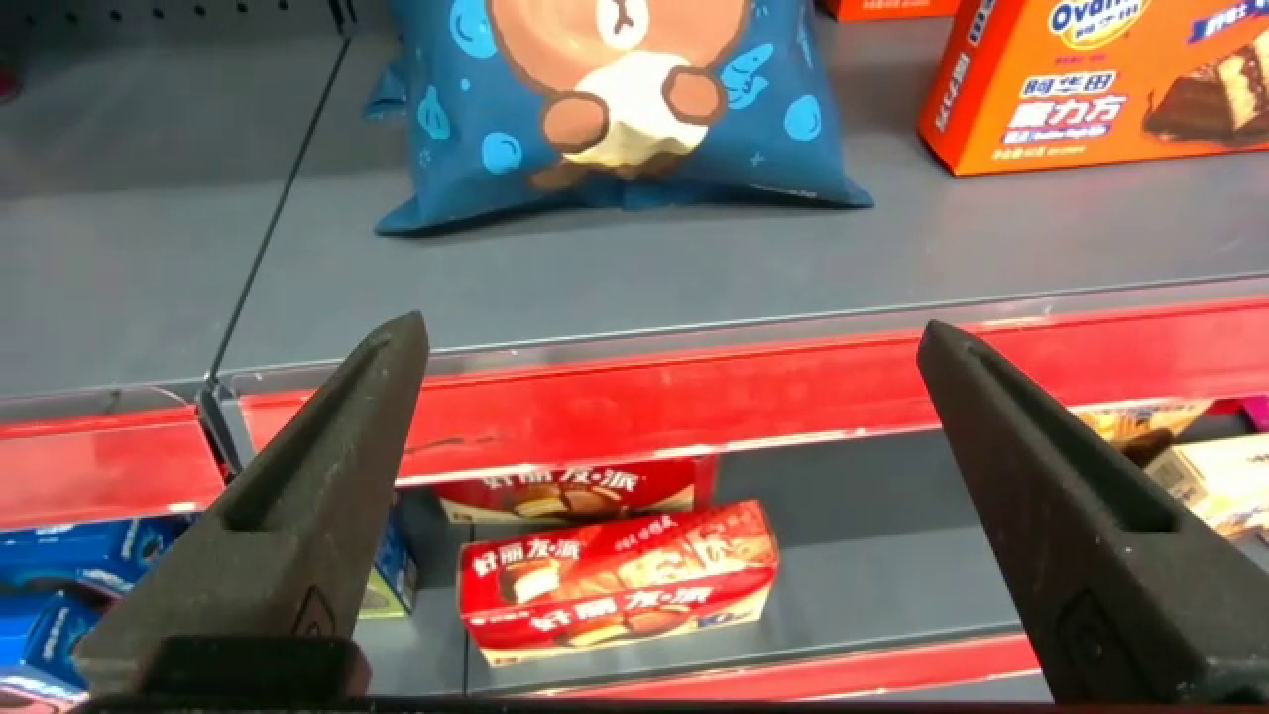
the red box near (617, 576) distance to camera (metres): 0.472
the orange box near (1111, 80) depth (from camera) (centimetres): 26.0
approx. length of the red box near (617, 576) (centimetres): 23.4
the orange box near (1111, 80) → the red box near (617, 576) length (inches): 15.7
